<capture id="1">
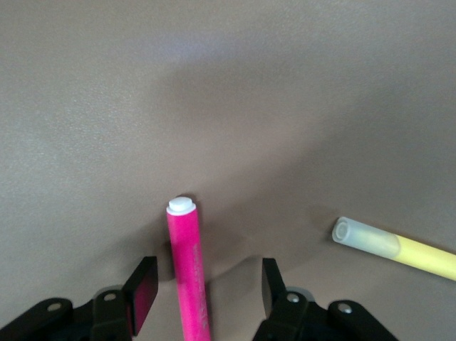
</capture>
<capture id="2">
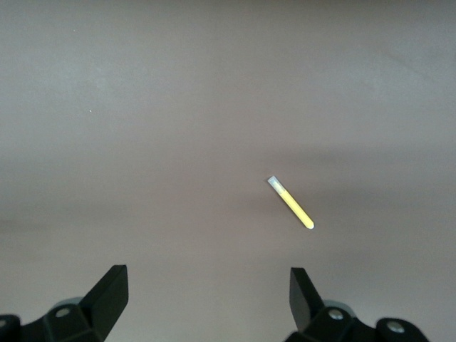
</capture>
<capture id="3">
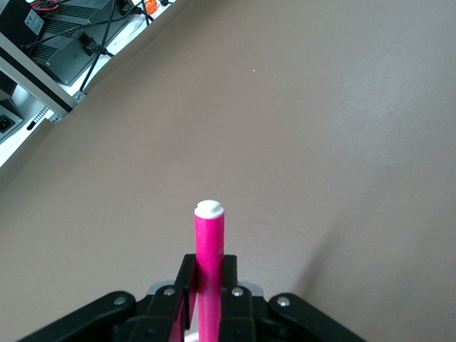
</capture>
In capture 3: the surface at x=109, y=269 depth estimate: 33.6 centimetres
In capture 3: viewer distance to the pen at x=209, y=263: 14.2 centimetres
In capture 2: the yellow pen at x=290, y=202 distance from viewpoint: 53.3 centimetres
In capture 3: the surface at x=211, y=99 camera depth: 42.0 centimetres
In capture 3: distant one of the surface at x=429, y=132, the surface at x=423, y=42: the surface at x=423, y=42
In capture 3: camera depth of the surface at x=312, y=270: 26.8 centimetres
